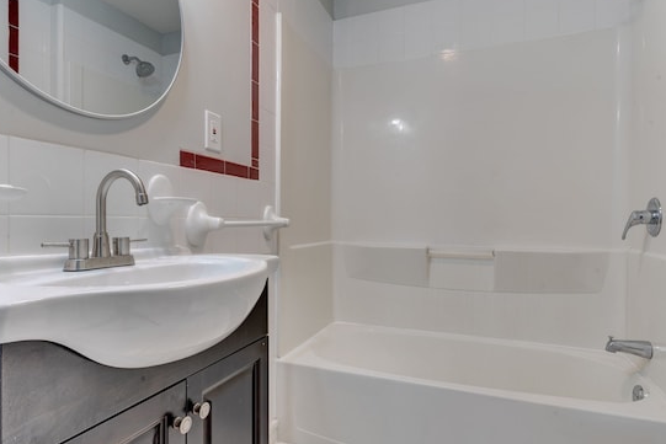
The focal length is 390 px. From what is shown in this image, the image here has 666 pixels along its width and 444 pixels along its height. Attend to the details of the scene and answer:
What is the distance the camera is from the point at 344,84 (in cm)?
222

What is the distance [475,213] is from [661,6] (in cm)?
101

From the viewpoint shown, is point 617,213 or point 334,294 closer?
point 617,213

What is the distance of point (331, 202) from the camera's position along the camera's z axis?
224cm

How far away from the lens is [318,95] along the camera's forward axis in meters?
2.05

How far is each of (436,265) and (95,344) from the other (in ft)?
5.73

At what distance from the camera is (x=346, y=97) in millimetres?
2216

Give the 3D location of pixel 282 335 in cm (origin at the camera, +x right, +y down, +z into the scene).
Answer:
(-22, 49, 165)

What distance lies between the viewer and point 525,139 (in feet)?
6.28

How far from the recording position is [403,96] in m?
2.10

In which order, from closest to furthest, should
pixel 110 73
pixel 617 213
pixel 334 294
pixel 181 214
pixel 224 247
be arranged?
1. pixel 110 73
2. pixel 181 214
3. pixel 224 247
4. pixel 617 213
5. pixel 334 294

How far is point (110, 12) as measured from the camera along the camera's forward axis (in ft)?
3.05

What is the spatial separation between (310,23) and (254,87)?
2.28 feet

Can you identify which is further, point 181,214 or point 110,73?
point 181,214

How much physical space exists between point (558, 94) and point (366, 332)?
1.50 meters

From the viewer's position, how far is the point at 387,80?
2.14 m

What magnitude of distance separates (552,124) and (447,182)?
0.53 metres

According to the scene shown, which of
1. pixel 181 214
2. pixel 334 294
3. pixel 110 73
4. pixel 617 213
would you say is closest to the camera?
pixel 110 73

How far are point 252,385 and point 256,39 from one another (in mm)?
1269

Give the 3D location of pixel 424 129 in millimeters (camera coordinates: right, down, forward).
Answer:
(478, -488, 2067)

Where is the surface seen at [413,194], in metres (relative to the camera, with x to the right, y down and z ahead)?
(0.43, -0.14, 2.09)

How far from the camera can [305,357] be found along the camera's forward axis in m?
1.66

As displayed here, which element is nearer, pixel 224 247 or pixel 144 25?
pixel 144 25
